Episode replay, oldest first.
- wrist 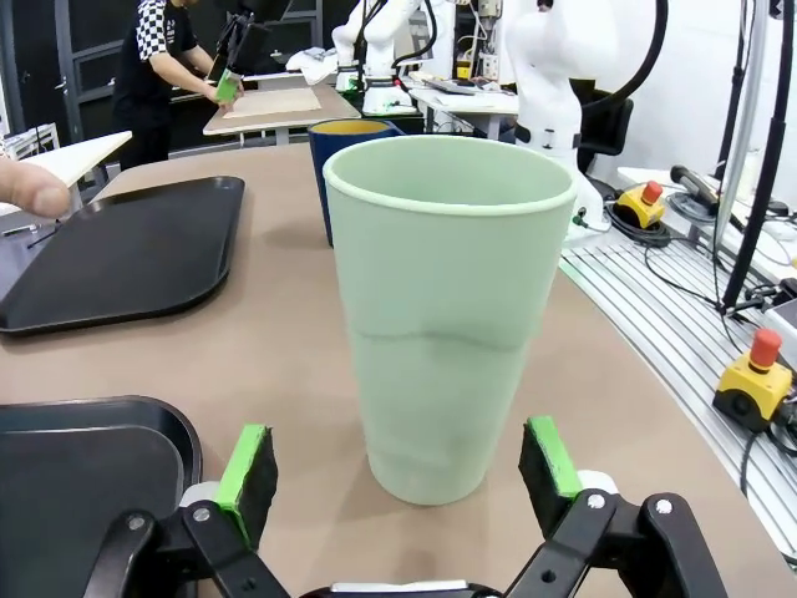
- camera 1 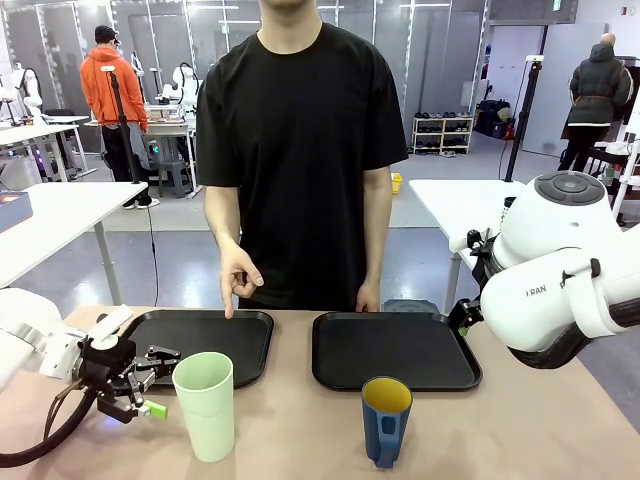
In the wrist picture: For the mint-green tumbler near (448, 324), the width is 73 millimeters.
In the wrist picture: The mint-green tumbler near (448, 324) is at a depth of 138 millimeters.
